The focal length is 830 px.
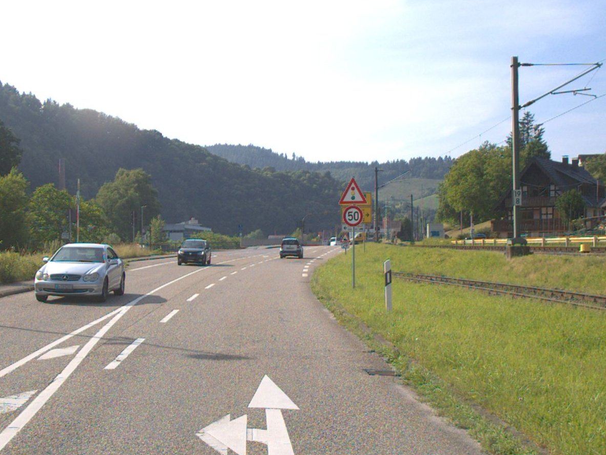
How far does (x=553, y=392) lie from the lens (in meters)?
7.35

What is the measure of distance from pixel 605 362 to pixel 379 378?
7.90 feet

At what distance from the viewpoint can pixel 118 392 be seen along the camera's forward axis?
7878 mm

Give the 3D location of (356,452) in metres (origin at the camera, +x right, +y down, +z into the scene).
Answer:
(0.38, 1.52, 5.89)

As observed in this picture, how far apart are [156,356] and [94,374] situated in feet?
5.37

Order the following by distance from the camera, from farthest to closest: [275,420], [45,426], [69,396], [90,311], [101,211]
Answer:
[101,211]
[90,311]
[69,396]
[275,420]
[45,426]

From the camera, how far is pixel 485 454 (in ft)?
20.2

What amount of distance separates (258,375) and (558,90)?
94.1ft

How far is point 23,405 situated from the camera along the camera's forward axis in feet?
22.9

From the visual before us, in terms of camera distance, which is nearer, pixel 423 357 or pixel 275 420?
pixel 275 420

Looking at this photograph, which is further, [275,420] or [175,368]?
[175,368]

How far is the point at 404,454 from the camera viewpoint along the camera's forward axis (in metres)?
5.90

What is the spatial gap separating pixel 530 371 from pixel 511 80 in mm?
28193

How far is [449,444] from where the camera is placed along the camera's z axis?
6.30 m

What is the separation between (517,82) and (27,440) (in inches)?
1241

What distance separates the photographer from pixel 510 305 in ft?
50.0

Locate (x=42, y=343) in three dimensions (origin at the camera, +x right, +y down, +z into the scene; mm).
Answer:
(-3563, 1515, 11093)

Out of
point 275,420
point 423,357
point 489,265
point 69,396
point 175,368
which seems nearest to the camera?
point 275,420

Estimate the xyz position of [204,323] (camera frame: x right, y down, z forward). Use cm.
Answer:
(-174, 162, 1450)

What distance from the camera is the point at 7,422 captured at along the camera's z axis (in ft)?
21.0

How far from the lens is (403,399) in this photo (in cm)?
808

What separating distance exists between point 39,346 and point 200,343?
223 cm

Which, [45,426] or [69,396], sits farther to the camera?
[69,396]
